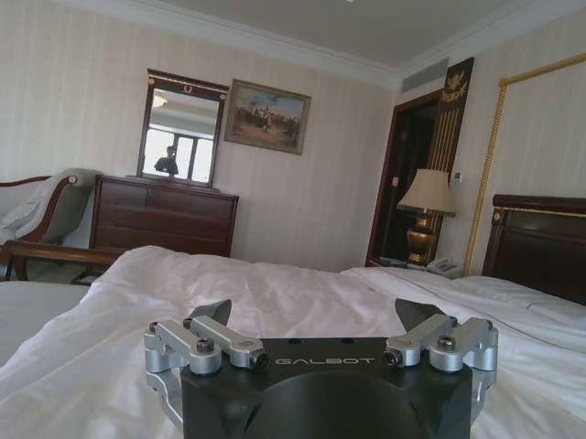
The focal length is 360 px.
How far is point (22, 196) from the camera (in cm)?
300.1
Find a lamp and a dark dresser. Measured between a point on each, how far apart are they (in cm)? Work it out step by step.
Lamp: pixel (428, 197), depth ≈ 260.5 cm
Dark dresser: pixel (139, 212), depth ≈ 297.5 cm
Gap across the image ≈ 224.4 cm
Depth gap = 297.5 - 260.5 = 37.0 cm
Total distance = √(gap across the image² + depth gap²) = √(224.4² + 37.0²) = 227.4 cm
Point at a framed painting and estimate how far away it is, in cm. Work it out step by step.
Position in the image: (267, 118)
Edges: (228, 109), (306, 124)
Size in the image = √((306 - 228)² + (124 - 109)²) = 79 px
Real size ≈ 78.6 cm
Depth = focal length · real size / size in the image = 360 · 78.6 / 79 = 358.2 cm
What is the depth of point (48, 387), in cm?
53.9
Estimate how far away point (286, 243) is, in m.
3.82
